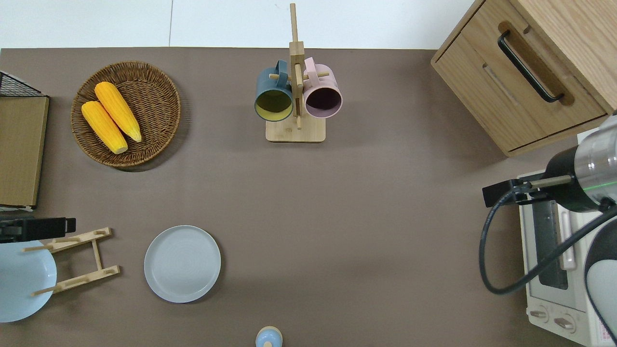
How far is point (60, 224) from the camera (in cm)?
47.9
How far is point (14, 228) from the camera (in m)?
0.395
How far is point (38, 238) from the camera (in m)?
0.421
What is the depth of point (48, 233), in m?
0.437
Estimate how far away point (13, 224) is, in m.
0.393
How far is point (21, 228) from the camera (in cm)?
40.2
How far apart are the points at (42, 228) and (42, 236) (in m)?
0.016
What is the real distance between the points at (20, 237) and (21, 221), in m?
0.019
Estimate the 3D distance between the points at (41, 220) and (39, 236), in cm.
1.9
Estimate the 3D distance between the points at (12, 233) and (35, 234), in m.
0.027
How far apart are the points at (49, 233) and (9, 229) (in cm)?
5.1
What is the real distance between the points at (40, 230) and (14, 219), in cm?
3.1
